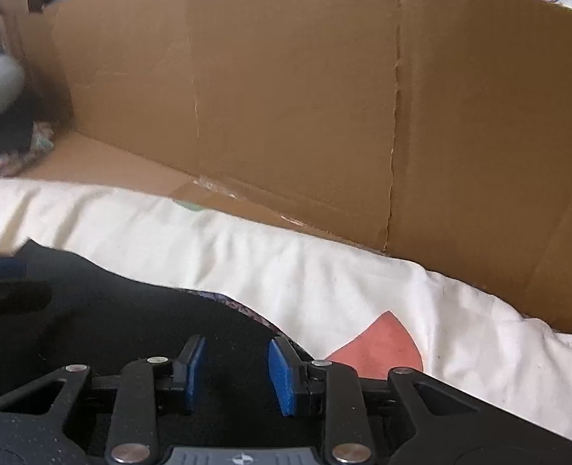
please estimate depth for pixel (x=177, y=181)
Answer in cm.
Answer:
Approx. 39.2 centimeters
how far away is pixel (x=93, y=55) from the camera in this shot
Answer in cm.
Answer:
Approx. 39.8 centimeters
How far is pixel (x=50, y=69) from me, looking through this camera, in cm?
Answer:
Approx. 46.5 centimeters
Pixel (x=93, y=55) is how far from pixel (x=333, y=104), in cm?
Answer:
Approx. 34.4 centimeters
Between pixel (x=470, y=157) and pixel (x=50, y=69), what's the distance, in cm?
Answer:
Approx. 58.3 centimeters
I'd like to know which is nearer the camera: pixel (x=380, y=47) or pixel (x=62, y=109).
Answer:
Pixel (x=380, y=47)
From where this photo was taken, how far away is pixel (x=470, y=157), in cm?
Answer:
Approx. 20.2 centimeters
